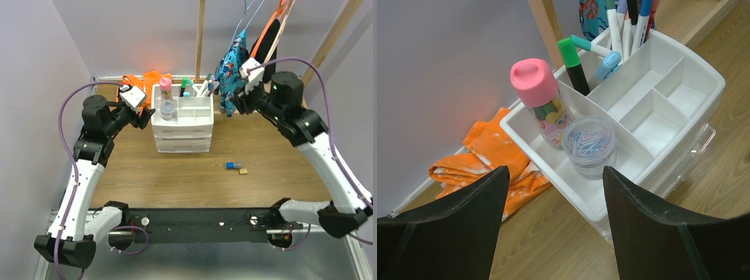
Query: Robot self-check: advance 36 centimetres in gripper direction; still short of the green-black highlighter @ (572, 65)? Yes or no?
Result: No.
Query: The pink-capped tube @ (537, 94) is how far from the camera?
Result: 22.4 centimetres.
Query: State the lateral offset of the green-black highlighter @ (572, 65) with respect to the gripper tips.
Result: Right by 1.6 centimetres.
Query: so is the pink-capped tube @ (537, 94) left of the tool tip or what
Yes or no?
Result: Yes.
